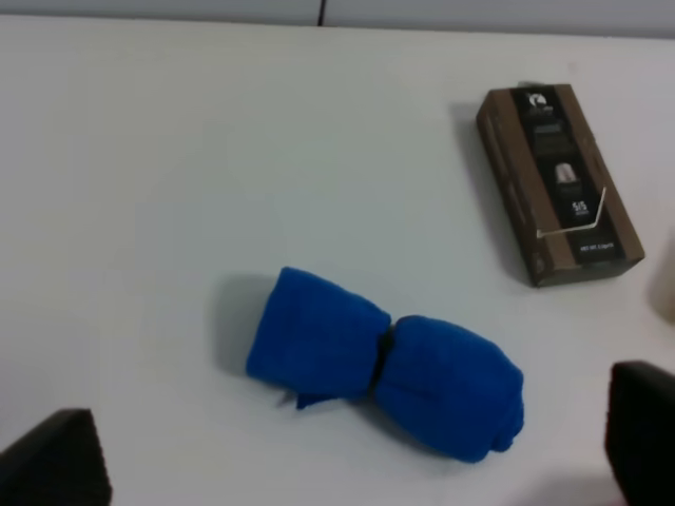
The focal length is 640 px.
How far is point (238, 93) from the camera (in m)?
0.490
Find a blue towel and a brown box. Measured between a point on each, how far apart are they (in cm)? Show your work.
Blue towel: at (327, 345), depth ≈ 34.5 cm
Brown box: at (575, 232), depth ≈ 42.1 cm
Offset across the image ≈ 17.2 cm
Depth offset = 42.1 − 34.5 = 7.6 cm
Straight-line distance = √(offset across the image² + depth offset²) = √(17.2² + 7.6²) = 18.8 cm
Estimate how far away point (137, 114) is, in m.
0.466
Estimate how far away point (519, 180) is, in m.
0.442
